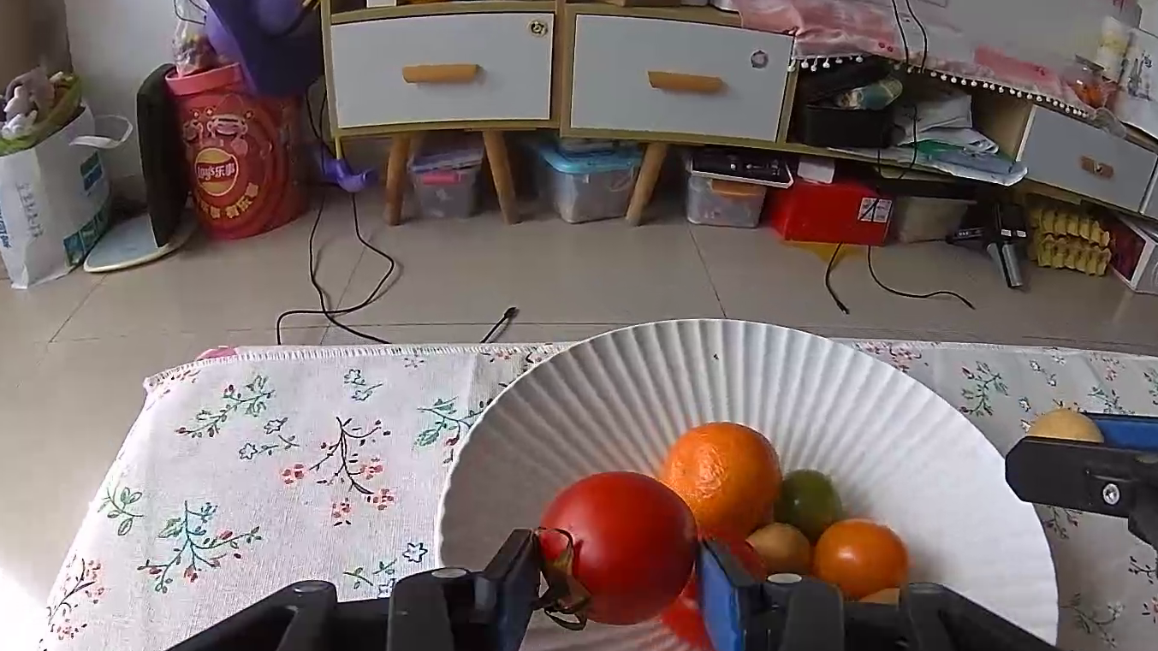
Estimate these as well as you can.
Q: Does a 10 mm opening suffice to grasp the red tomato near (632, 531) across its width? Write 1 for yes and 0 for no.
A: 0
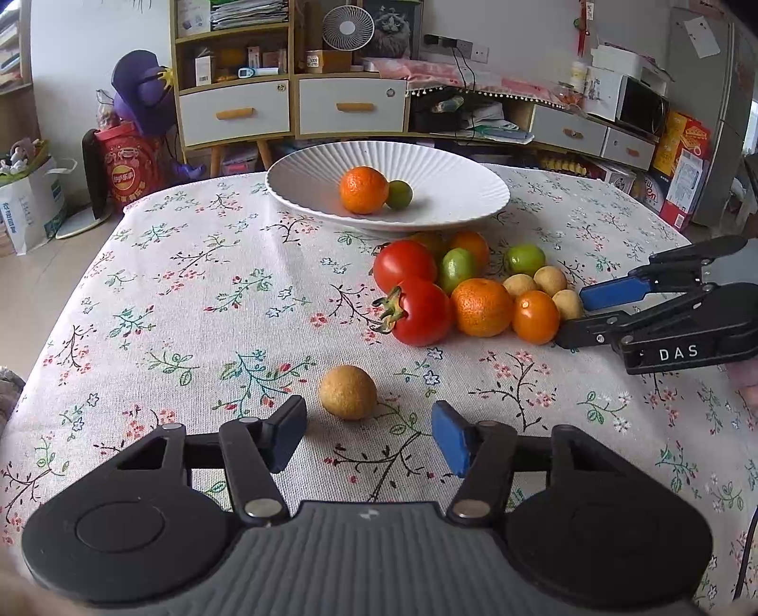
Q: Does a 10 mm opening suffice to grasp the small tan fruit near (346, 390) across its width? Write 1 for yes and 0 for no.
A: 0
